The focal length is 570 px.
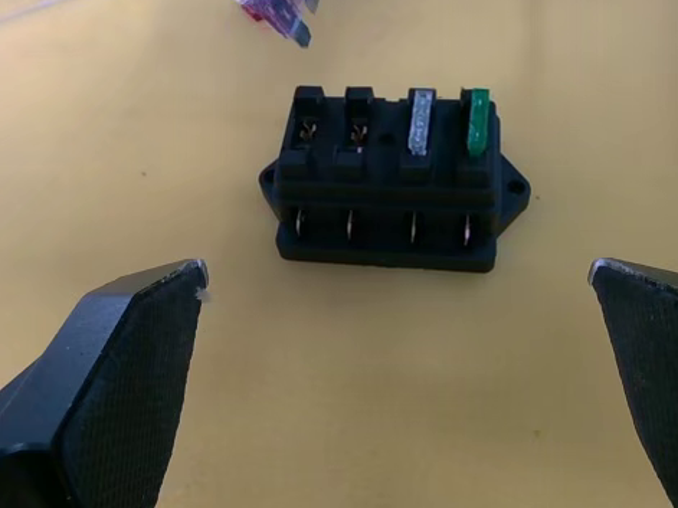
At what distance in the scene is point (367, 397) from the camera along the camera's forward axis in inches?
5.75

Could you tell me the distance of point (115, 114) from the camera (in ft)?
0.668

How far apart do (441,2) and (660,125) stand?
93mm

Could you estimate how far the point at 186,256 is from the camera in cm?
17.3

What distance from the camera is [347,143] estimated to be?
14.8cm

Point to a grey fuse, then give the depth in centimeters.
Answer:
(421, 121), 14.1 centimeters

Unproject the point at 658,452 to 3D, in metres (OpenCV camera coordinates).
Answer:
(0.046, 0.029, 0.082)

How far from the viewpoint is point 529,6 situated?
0.685 feet

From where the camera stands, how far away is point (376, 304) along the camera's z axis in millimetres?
162

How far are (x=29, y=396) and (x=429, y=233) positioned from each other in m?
0.109

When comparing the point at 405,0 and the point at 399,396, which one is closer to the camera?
the point at 399,396

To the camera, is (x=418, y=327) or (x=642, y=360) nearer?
(x=642, y=360)

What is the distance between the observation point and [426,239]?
15.2cm

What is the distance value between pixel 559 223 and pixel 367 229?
2.25 inches

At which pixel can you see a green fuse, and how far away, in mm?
(475, 124), 138 mm

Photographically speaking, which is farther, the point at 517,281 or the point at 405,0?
the point at 405,0

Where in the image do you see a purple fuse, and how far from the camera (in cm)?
[275, 0], 14.6 cm

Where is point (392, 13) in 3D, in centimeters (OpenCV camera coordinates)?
(2.0, -9.2, 21.3)

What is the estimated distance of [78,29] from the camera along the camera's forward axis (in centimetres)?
22.8

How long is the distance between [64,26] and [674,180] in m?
0.234
